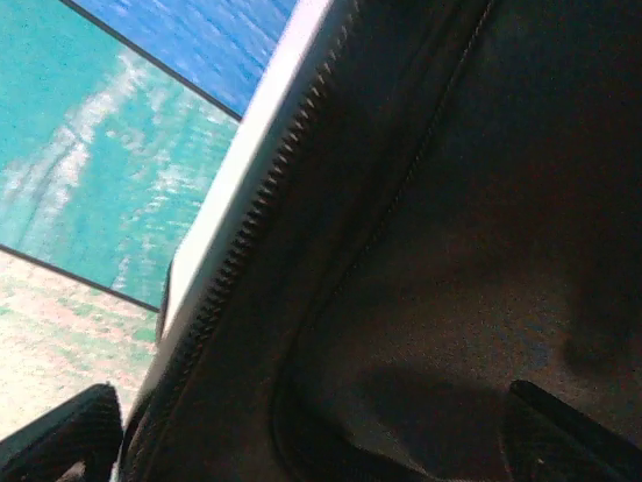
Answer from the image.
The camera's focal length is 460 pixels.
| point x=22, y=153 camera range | 0.13 meters |
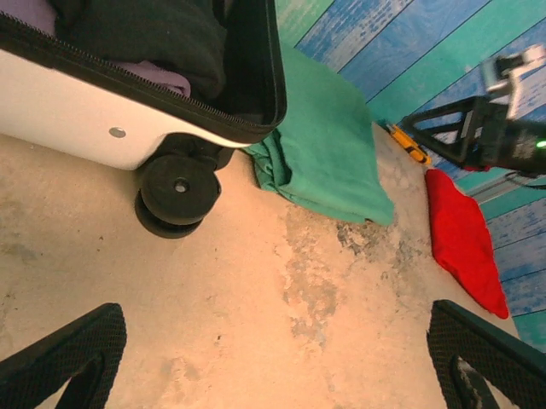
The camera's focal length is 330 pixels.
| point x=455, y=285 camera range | 0.58 meters |
